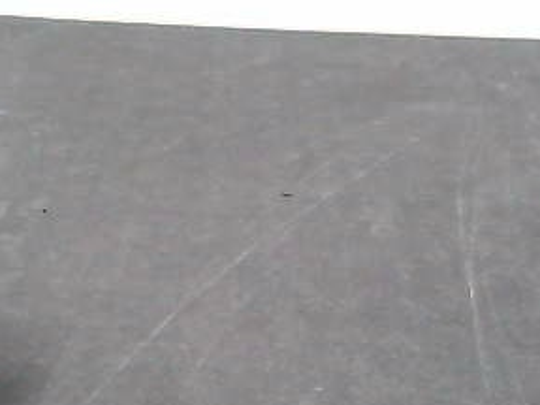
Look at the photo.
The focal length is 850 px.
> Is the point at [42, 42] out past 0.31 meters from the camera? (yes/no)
Yes.
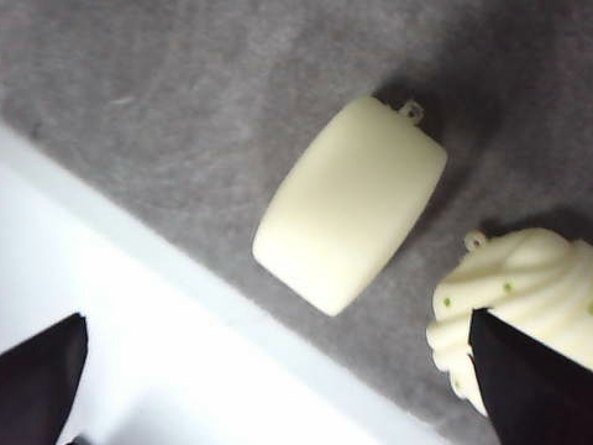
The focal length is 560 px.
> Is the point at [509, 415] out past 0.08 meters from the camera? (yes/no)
Yes.
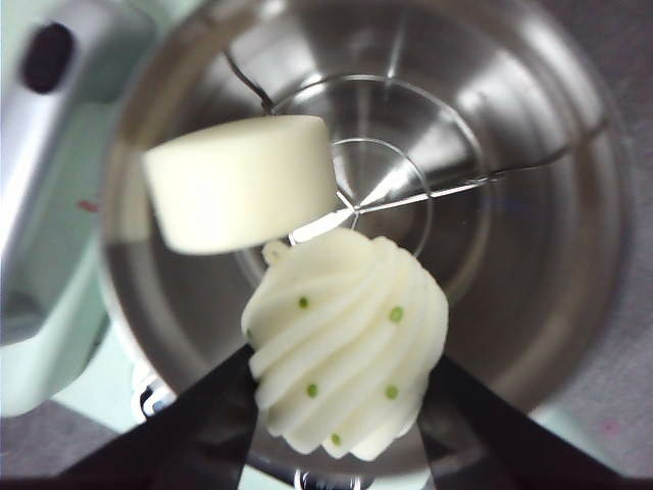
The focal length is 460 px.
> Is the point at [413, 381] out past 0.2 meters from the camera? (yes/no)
No.
